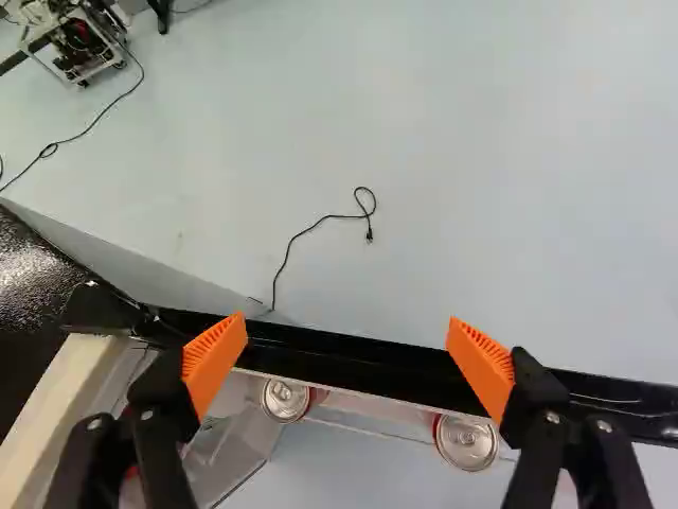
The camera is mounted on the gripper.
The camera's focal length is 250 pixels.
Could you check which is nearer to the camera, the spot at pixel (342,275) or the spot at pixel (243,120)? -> The spot at pixel (342,275), by the look of it.
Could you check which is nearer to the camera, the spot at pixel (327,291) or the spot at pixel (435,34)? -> The spot at pixel (327,291), by the look of it.
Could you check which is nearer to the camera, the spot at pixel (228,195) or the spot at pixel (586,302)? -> The spot at pixel (586,302), by the look of it.
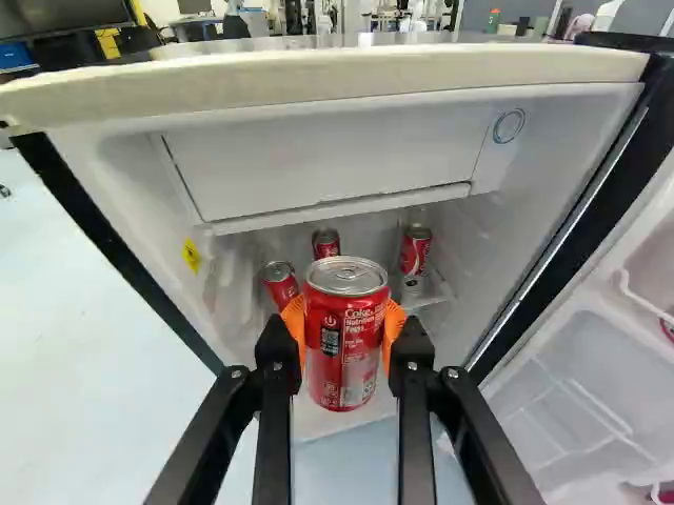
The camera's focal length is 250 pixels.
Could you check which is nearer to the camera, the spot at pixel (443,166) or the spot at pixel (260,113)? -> The spot at pixel (260,113), by the look of it.
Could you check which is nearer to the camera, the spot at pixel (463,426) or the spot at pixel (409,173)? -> The spot at pixel (463,426), by the look of it.
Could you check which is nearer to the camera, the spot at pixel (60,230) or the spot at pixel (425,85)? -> The spot at pixel (425,85), by the look of it.
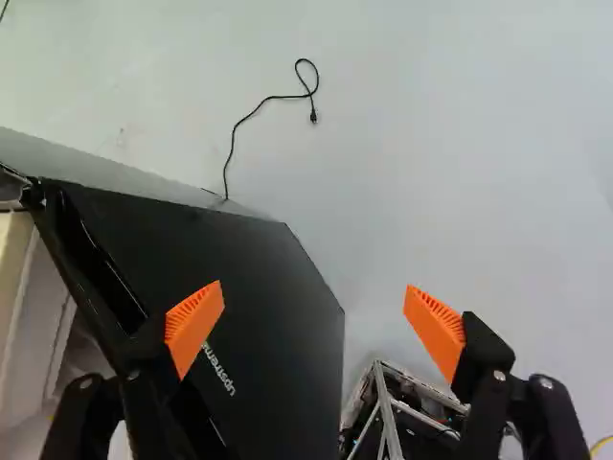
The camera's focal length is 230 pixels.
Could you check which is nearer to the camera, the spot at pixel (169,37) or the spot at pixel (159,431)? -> The spot at pixel (159,431), by the look of it.
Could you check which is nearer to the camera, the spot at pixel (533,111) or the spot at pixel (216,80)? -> The spot at pixel (533,111), by the look of it.
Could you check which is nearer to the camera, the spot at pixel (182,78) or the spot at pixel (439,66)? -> The spot at pixel (439,66), by the look of it.
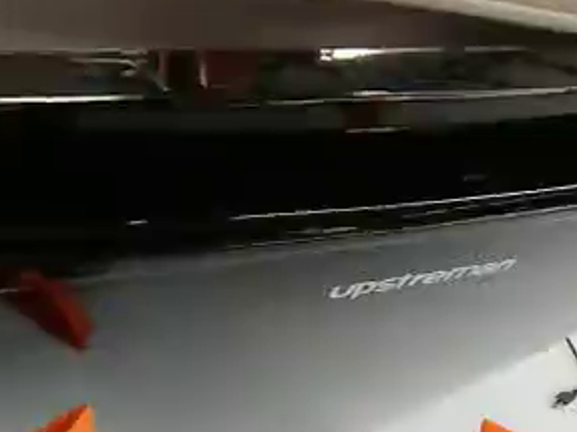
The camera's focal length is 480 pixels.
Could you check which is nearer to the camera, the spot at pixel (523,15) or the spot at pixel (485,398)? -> The spot at pixel (523,15), by the look of it.
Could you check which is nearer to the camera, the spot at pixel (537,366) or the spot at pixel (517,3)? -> The spot at pixel (517,3), by the look of it.
